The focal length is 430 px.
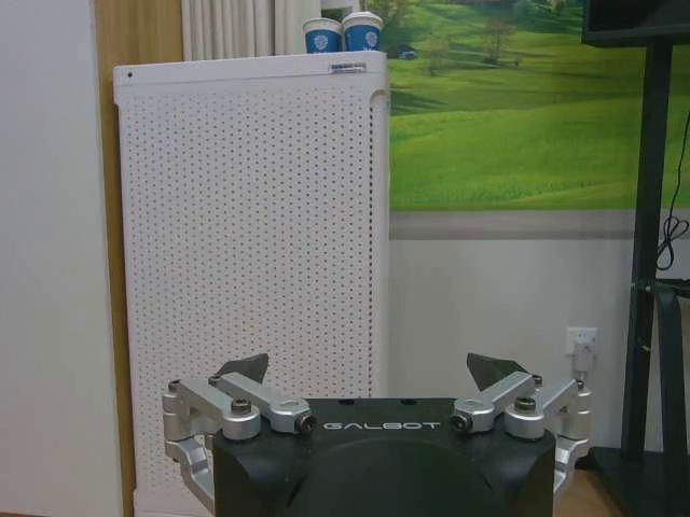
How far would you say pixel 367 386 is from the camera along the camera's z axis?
0.84 metres

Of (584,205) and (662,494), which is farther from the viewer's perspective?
(584,205)

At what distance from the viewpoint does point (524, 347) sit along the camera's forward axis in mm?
1261

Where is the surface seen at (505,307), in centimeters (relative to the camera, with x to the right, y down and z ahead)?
(46.9, 12.7, 125.8)

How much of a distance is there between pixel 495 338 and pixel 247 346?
2.509ft

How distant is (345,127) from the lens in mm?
799

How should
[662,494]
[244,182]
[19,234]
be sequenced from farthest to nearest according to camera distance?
1. [662,494]
2. [19,234]
3. [244,182]

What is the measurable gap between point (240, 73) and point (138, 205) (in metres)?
0.34

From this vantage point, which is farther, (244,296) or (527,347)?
(527,347)

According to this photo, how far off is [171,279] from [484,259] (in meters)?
0.86

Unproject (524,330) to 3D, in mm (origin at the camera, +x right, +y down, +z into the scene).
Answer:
(526, 194, 1256)

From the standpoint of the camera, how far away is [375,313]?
0.83 m

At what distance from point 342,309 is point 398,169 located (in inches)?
22.52

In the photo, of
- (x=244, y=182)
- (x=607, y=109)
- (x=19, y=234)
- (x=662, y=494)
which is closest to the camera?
(x=244, y=182)

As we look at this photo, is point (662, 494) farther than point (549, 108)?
No

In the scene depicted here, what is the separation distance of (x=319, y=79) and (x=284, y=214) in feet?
0.87

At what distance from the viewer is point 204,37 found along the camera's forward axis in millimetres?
1167

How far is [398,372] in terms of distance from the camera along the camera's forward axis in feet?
4.35

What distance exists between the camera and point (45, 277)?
907 millimetres

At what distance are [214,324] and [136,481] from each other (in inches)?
16.57

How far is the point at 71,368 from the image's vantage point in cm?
92.0

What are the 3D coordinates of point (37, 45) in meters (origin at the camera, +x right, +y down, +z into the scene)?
(-0.629, -0.446, 0.856)

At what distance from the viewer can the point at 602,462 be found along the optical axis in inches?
45.18
